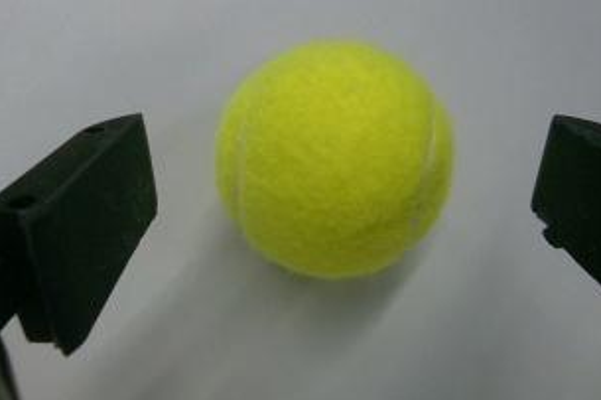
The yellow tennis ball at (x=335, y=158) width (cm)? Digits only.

6.1

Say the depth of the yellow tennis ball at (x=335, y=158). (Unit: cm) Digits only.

9.4

